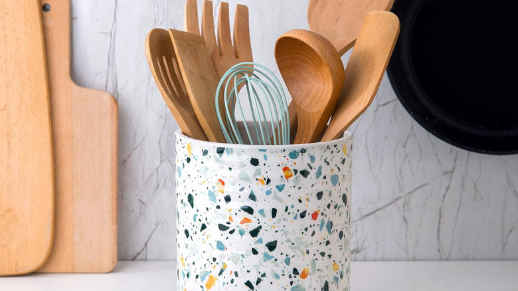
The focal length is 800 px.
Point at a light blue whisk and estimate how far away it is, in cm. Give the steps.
Location: (255, 101)
Edge pixels: (232, 66), (275, 144)
Apparent size = sqrt((275 - 232)^2 + (144 - 66)^2) = 89 px
True size ≈ 6.9 cm
Distance from the camera = focal length * true size / apparent size = 800 * 6.9 / 89 = 62.0 cm
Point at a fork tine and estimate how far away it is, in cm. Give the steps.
Location: (242, 34)
Edge pixels: (240, 4), (244, 61)
Apparent size = sqrt((244 - 240)^2 + (61 - 4)^2) = 57 px
True size ≈ 4.7 cm
Distance from the camera = focal length * true size / apparent size = 800 * 4.7 / 57 = 66.0 cm
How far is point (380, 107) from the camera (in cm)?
74.3
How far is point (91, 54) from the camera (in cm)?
74.0
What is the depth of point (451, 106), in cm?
70.3
